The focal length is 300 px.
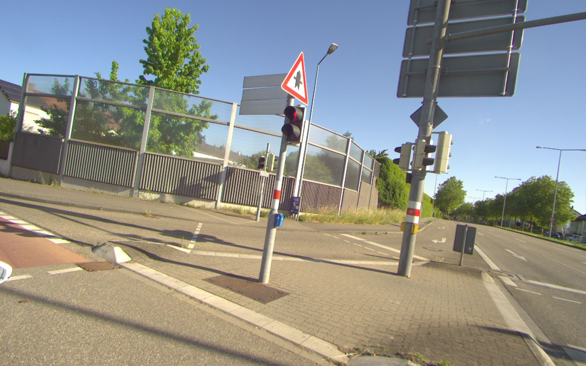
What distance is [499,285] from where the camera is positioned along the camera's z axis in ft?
24.1

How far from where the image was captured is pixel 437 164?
657 cm

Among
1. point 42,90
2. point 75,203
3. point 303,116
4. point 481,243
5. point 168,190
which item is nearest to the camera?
point 303,116

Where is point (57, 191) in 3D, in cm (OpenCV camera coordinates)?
(-1096, -1, 1395)

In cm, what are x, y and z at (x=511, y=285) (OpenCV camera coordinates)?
(544, 226, 755)

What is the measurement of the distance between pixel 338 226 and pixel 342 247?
5916mm

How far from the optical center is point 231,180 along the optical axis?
604 inches

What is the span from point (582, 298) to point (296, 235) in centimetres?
808

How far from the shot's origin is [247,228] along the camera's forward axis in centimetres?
1151

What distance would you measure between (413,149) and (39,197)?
13.5 m

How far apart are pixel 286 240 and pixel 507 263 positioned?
338 inches

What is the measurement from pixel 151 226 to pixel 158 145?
884cm

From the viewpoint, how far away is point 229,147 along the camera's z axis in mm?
15241

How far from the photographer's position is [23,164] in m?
15.8

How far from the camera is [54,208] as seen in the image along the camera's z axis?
10.2 meters

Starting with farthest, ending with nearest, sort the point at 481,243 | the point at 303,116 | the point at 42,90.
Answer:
the point at 481,243
the point at 42,90
the point at 303,116

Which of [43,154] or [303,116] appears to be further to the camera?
[43,154]

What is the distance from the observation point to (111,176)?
14693 mm

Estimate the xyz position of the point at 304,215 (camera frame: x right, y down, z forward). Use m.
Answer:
(0.53, 1.28, 16.28)

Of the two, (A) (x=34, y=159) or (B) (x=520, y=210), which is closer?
(A) (x=34, y=159)

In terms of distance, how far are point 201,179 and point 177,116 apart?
3193mm

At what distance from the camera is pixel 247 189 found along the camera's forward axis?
1563cm

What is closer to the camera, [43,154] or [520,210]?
[43,154]
